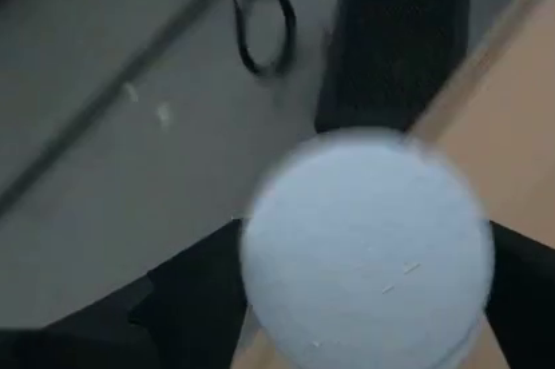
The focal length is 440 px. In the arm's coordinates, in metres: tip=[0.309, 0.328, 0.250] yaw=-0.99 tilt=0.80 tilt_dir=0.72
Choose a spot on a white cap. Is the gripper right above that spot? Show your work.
White cap: pixel (292, 334)
Spot straight below the gripper: (361, 240)
Gap right in the image ≈ -0.013 m
Gap up in the image ≈ -0.024 m
Image right, in the arm's axes = (cos(yaw), sin(yaw)) = (cos(-0.99), sin(-0.99)) = (0.549, -0.836)
Image up, in the arm's axes = (-sin(yaw), cos(yaw)) = (0.836, 0.549)
Move = gap right × image right + gap up × image up = -0.013 × (0.549, -0.836) + (-0.024) × (0.836, 0.549) = (-0.027, -0.002) m
New position = tip + move = (0.309, 0.328) + (-0.027, -0.002) = (0.282, 0.326) m
Length of the move = √((-0.027)² + (-0.002)²) = 0.027 m
Lined up (within 0.02 m)? 0.027 ≥ 0.02, so no
